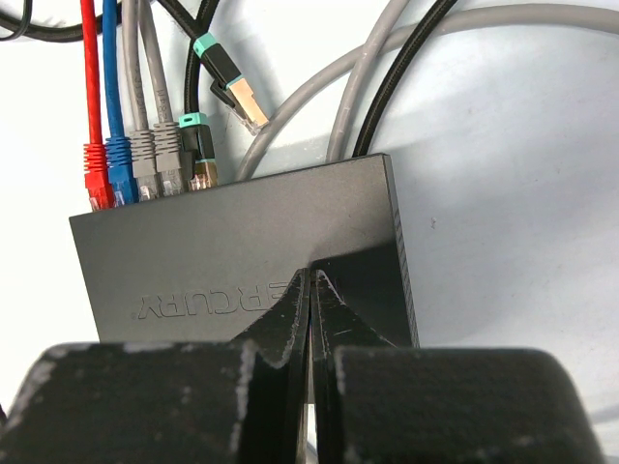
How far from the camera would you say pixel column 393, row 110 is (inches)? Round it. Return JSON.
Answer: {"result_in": 6}
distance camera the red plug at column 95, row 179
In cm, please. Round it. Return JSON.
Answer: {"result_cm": 19}
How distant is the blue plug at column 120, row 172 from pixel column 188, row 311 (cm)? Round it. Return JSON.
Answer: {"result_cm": 7}
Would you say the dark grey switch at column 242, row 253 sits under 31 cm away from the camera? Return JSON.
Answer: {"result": true}
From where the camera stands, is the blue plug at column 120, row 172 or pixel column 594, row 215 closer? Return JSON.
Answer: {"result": "pixel column 594, row 215"}
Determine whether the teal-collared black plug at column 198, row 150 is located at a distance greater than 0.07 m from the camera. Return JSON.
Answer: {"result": true}
